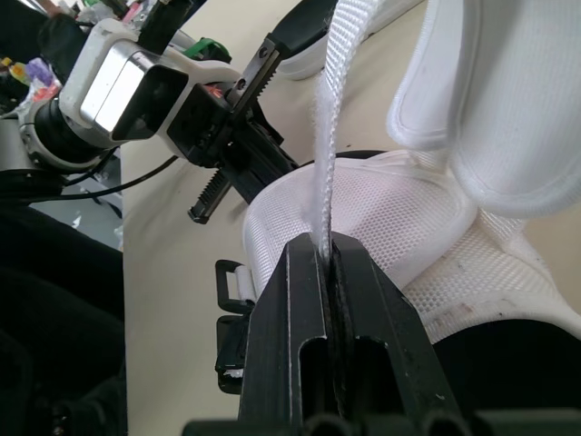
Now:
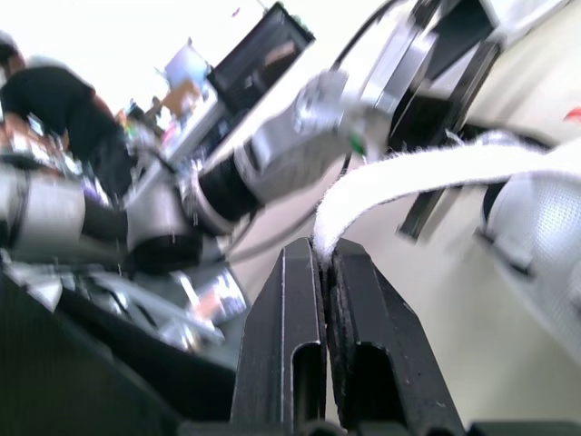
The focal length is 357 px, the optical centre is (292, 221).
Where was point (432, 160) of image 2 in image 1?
moved
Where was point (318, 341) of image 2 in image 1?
on the gripper
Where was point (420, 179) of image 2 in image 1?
moved
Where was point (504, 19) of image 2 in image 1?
out of view
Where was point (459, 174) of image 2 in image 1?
moved
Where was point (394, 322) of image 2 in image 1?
on the gripper
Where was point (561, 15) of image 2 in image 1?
out of view
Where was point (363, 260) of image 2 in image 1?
on the gripper
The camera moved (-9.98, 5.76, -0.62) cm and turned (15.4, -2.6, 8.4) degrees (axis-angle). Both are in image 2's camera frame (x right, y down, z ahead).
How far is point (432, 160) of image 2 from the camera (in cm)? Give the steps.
Same point in image 1: it moved, so can't triangulate
Depth: about 7.3 cm
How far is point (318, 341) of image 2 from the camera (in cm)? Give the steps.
Same point in image 1: it moves with the camera, so can't triangulate
Depth: about 6.0 cm
